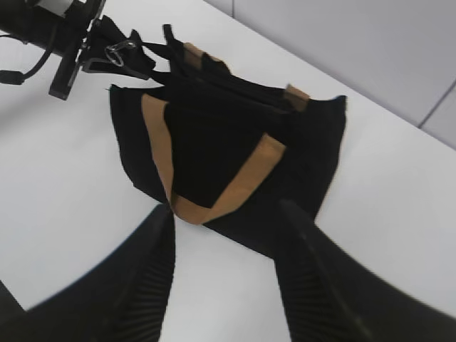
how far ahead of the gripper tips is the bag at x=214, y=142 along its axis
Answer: 0.228 meters in the pointing direction.
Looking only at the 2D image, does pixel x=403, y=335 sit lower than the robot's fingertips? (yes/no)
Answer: Yes.
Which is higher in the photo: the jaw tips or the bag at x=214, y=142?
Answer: The bag at x=214, y=142 is higher in the photo.
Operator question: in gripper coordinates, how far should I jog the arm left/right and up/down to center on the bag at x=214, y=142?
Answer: Move 0.007 meters left and 0.059 meters down.
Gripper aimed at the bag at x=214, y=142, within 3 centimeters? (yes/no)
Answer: no
